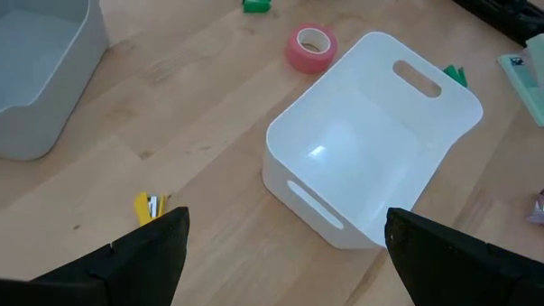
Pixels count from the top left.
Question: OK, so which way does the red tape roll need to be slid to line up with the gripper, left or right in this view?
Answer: Left

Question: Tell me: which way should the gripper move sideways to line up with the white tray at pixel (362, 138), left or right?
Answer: Right

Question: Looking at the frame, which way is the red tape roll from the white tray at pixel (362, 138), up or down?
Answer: Up

